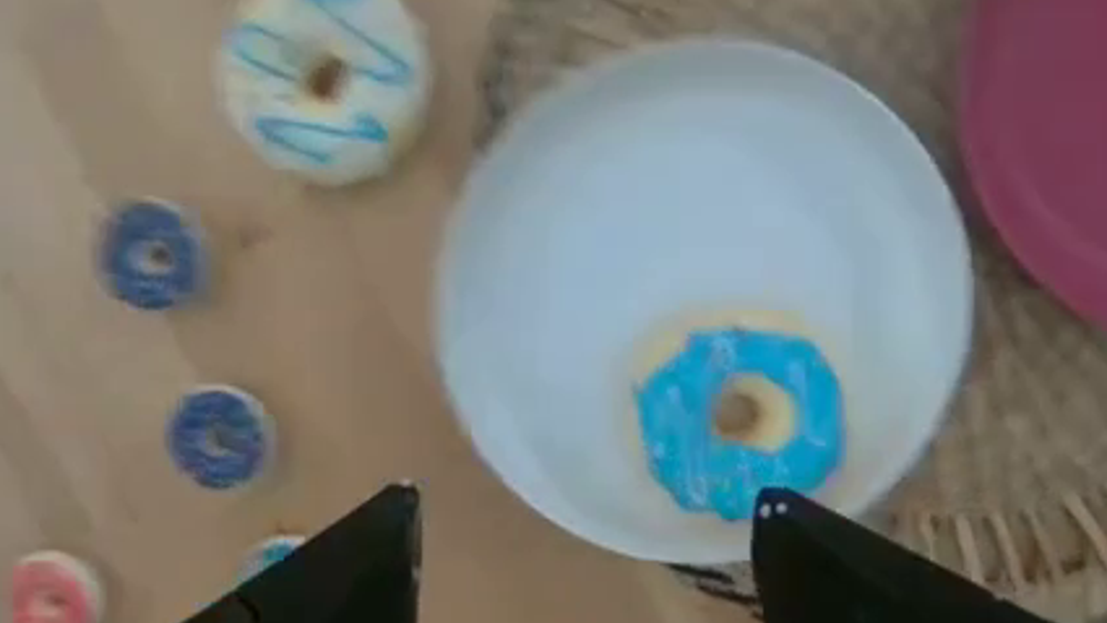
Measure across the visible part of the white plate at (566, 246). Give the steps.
True size: about 19.3 cm
Edge pixels: (450, 398), (952, 199)
Size in pixels = sqrt((952 - 450)^2 + (398 - 199)^2) = 540 px
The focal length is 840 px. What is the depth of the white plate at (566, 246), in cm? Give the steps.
Distance = focal length * true size / size in pixels = 840 * 19.3 / 540 = 30.0 cm
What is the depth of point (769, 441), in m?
0.31
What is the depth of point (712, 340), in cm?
30.5
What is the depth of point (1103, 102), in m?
0.29
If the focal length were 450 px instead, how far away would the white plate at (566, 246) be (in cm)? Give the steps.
Distance = focal length * true size / size in pixels = 450 * 19.3 / 540 = 16.1 cm
